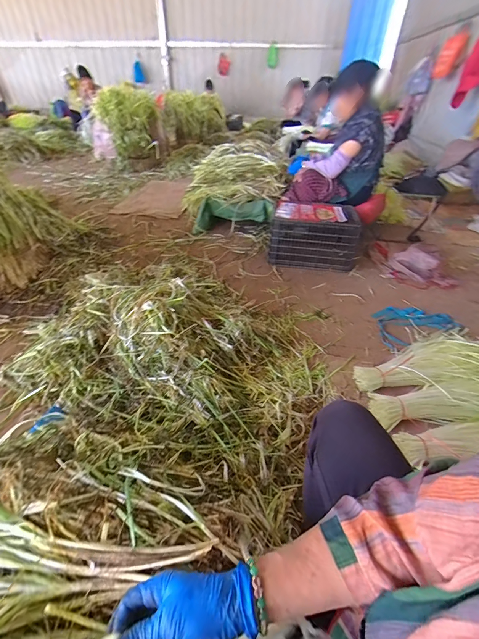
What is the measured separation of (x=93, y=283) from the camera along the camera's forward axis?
126.9 cm

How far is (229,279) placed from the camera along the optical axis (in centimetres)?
154.1

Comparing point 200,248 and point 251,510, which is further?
point 200,248

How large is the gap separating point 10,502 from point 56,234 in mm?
1582

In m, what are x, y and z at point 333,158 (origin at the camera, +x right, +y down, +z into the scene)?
(0.516, -0.883, 1.599)

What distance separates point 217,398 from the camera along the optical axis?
848mm

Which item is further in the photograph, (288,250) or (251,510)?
(288,250)

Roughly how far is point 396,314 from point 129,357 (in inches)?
46.83

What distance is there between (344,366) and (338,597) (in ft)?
2.85

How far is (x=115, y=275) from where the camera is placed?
1476 millimetres

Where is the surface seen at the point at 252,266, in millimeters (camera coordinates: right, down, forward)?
(74, -307, 1681)

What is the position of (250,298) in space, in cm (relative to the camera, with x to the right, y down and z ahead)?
(5.4, -10.0, 140.5)

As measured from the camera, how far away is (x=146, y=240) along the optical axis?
1.84 meters

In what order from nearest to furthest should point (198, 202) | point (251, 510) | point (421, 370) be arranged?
point (251, 510) → point (421, 370) → point (198, 202)

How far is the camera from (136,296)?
42.37 inches

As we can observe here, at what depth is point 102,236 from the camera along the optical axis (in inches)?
72.85

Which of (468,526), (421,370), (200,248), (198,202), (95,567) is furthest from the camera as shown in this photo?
(198,202)

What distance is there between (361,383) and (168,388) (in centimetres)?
64.4

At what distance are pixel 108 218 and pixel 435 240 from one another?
7.555ft

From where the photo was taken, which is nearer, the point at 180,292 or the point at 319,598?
the point at 319,598

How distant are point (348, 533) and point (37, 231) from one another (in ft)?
5.53

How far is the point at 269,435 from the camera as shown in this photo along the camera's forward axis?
843mm

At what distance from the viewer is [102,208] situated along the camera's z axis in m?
2.18
